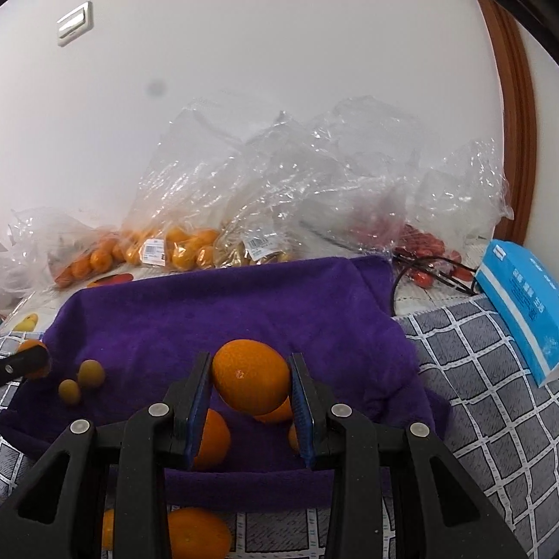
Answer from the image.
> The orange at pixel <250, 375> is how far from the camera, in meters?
0.097 m
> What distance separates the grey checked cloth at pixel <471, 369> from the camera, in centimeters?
16.0 cm
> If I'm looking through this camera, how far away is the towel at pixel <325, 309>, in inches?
9.7 in
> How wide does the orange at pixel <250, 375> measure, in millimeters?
33 mm
